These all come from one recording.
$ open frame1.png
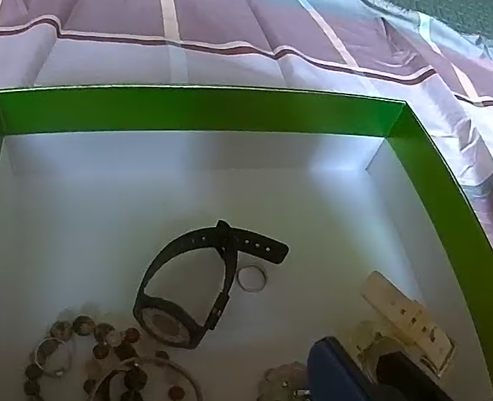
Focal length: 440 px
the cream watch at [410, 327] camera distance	201 mm
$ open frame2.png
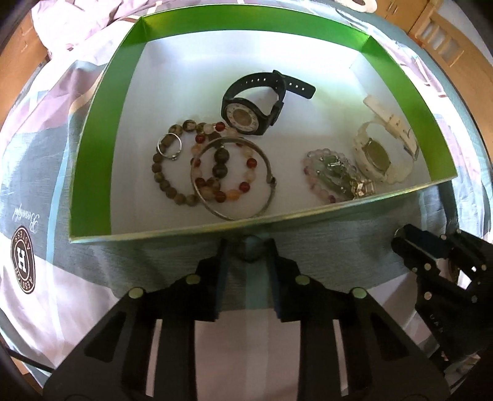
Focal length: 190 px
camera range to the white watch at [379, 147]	146 mm
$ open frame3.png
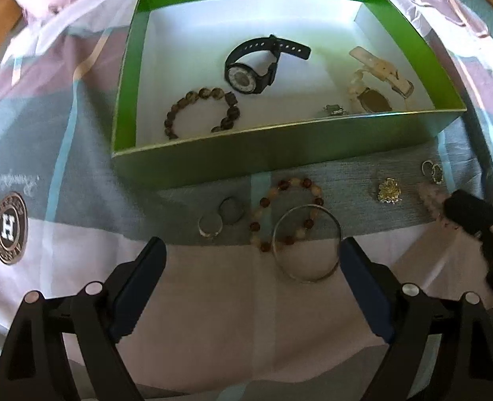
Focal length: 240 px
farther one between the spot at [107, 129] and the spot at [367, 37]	the spot at [367, 37]
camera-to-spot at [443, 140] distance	207 mm
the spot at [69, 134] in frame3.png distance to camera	199 mm
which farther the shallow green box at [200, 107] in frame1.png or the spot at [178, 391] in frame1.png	the shallow green box at [200, 107] in frame1.png
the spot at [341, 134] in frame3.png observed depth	148 mm
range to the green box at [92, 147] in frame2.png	71 mm
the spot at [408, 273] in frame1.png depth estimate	296 mm
